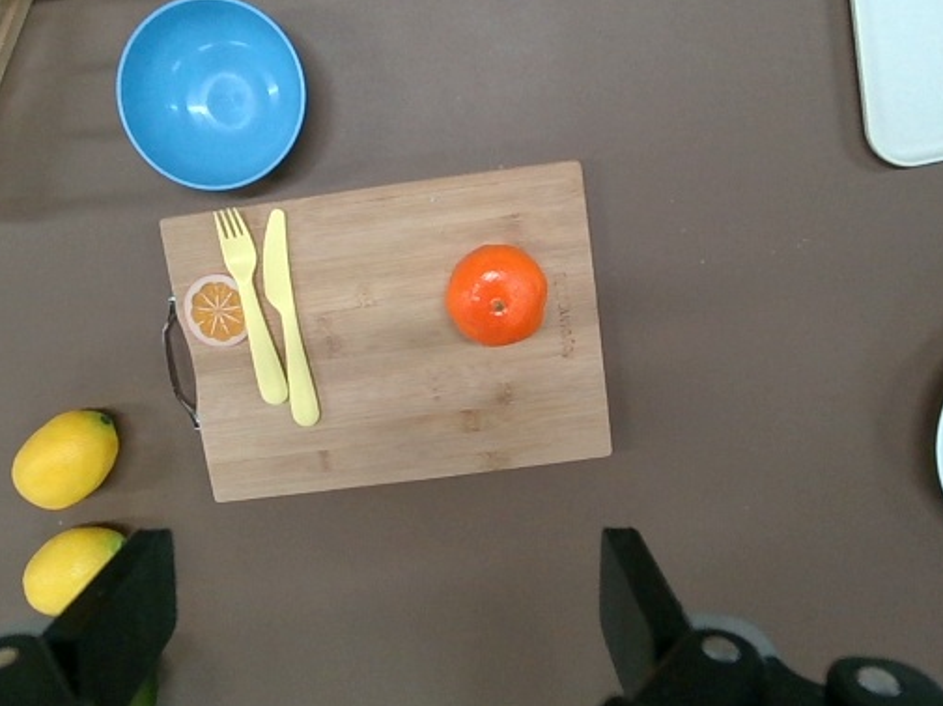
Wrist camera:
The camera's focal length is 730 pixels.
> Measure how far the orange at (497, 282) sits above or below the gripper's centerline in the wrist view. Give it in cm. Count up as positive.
2.4
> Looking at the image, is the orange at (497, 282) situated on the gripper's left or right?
right
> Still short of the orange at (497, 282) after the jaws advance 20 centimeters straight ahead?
Yes.
